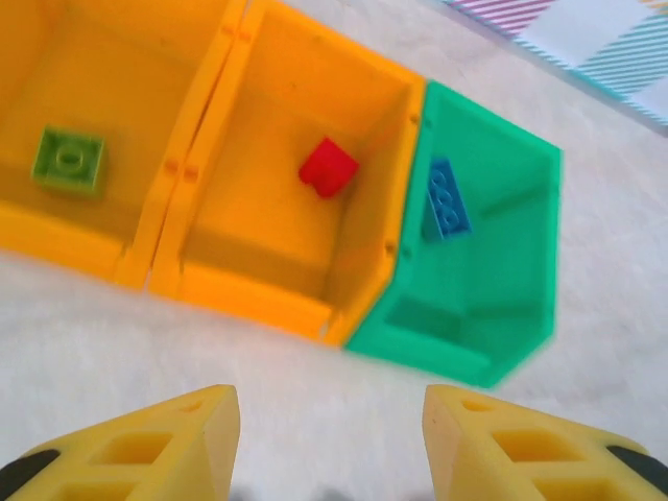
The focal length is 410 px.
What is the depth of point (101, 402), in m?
0.23
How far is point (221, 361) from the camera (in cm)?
26.0
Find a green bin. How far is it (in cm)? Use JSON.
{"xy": [470, 324], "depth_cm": 31.8}
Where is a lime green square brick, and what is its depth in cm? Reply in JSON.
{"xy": [68, 160], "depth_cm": 23.2}
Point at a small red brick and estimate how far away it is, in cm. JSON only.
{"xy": [328, 167], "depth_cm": 28.2}
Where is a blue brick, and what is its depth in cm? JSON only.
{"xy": [447, 198], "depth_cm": 32.4}
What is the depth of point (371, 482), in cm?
27.7
